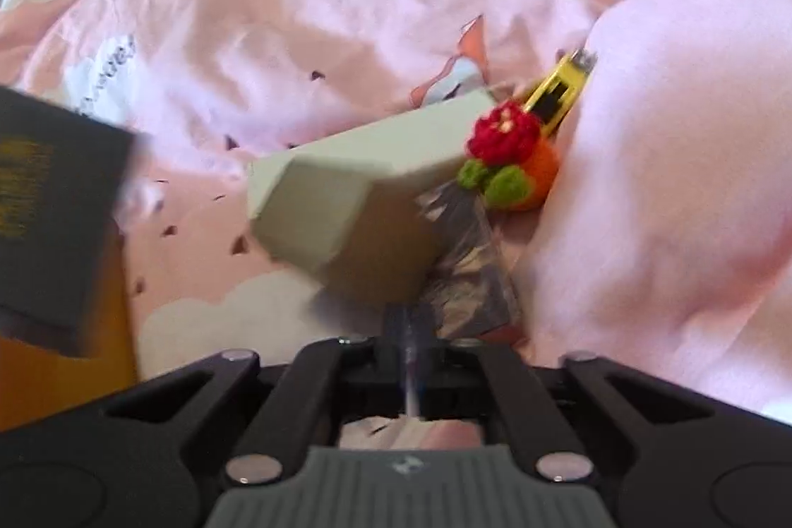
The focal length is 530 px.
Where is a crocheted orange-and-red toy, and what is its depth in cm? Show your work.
Pixel: (511, 165)
Edges: (486, 204), (534, 116)
Apparent size = sqrt((534 - 486)^2 + (204 - 116)^2) = 100 px
Actual size ≈ 4.7 cm
Depth = focal length * actual size / apparent size = 530 * 4.7 / 100 = 24.9 cm
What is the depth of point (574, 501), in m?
0.049
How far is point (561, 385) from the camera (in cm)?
8.4
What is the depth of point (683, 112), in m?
0.182
